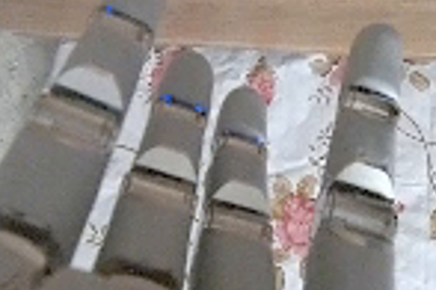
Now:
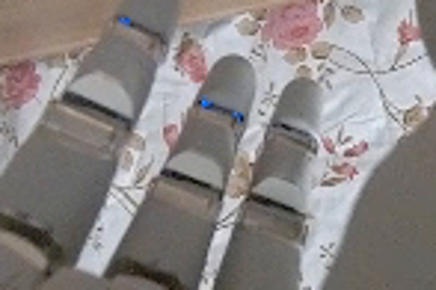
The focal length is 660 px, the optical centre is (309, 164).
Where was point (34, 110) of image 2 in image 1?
hidden
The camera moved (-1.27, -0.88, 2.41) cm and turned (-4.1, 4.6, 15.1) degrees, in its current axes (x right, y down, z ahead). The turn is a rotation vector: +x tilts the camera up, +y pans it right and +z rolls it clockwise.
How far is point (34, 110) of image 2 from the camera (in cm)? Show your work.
In image 1: hidden, so can't triangulate
Depth by eye ≈ 68.2 cm
